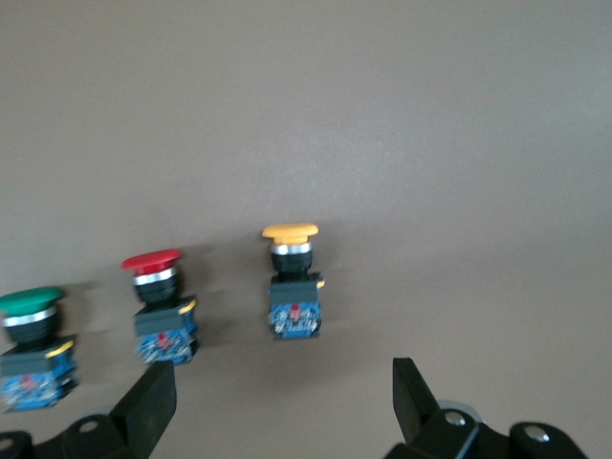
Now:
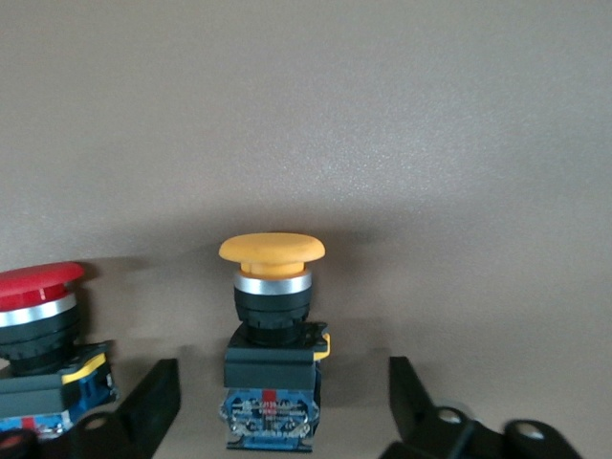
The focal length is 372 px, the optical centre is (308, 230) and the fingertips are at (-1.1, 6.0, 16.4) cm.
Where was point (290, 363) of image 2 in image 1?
[305, 289]
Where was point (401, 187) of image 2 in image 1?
[355, 194]
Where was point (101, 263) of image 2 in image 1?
[186, 249]
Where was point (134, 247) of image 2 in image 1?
[205, 238]
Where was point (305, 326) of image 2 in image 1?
[309, 273]
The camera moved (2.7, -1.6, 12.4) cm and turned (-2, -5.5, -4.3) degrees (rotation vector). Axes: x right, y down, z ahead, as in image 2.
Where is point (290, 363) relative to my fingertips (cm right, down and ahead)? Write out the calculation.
Match in image 1: (305, 289)
Lens distortion: small
Without the rotation = (305, 289) rotated by (2, 5.5, 4.3) degrees = (337, 277)
Shift in y = 277 - 363 = -86 px
Pixels from centre = 277 - 230 = 47 px
Depth = (focal length * move down - pixels from centre * move ahead) / shift = (372 * (-1.6) - 47 * 12.4) / (-86) = (-595.2 - 582.8) / (-86) = -1178 / (-86) = 13.7 cm
Right of the camera = (x - centre x) * depth / focal length = (290 - 308) * 13.7 / 372 = -0.7 cm
Down from the camera = (y - centre y) * depth / focal length = (363 - 230) * 13.7 / 372 = 4.9 cm
From the fingertips = (right, down, depth) - fingertips = (-0.7, 4.9, 13.7) - (-1.1, 6.0, 16.4) = (0.4, -1.1, -2.7) cm
Is that point where the fingertips would close? maybe
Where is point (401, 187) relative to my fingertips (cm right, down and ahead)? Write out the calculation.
Match in image 1: (355, 194)
Lens distortion: small
Without the rotation = (355, 194) rotated by (2, 5.5, 4.3) degrees = (395, 185)
Shift in x = 395 - 401 = -6 px, too small to triangulate
Estimated depth: about 15.5 cm
Right of the camera = (x - centre x) * depth / focal length = (401 - 308) * 15.5 / 372 = 3.9 cm
Down from the camera = (y - centre y) * depth / focal length = (187 - 230) * 15.5 / 372 = -1.8 cm
From the fingertips = (right, down, depth) - fingertips = (3.9, -1.8, 15.5) - (-1.1, 6.0, 16.4) = (5.0, -7.8, -0.9) cm
Is that point where the fingertips would close? no
